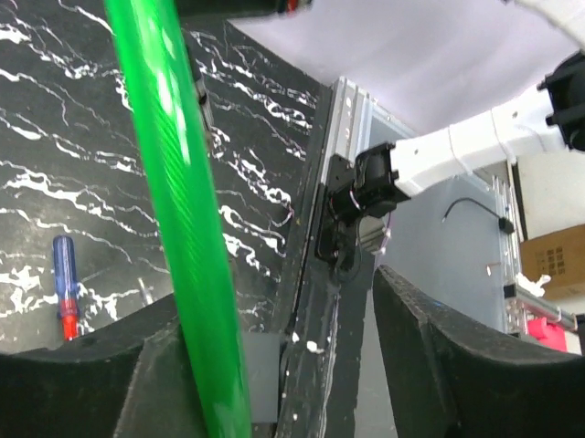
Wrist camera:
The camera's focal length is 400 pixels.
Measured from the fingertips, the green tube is 0.077 m away.
